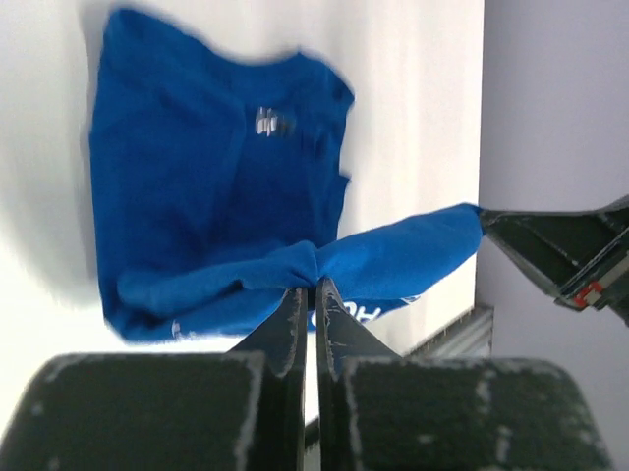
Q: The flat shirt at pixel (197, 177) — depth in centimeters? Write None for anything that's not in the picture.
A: 30.2
